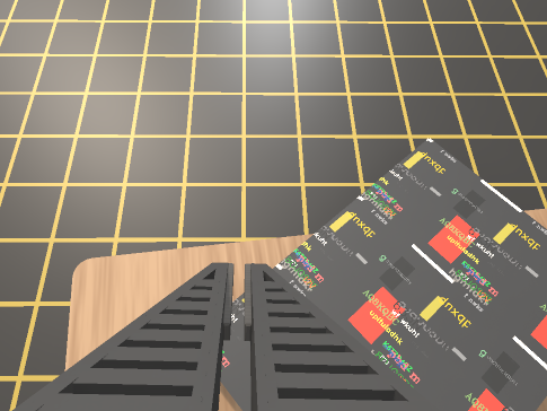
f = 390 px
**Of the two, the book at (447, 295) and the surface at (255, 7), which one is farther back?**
the surface at (255, 7)

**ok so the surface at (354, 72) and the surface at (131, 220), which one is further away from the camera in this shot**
the surface at (354, 72)

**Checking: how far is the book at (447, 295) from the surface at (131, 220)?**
20.0 cm

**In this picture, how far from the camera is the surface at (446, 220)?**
24.9 cm

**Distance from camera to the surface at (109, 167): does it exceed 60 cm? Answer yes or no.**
no

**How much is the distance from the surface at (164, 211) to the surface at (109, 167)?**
5.4 cm

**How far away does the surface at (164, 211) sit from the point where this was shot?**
25.7 cm

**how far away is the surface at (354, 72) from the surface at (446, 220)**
14.7 cm

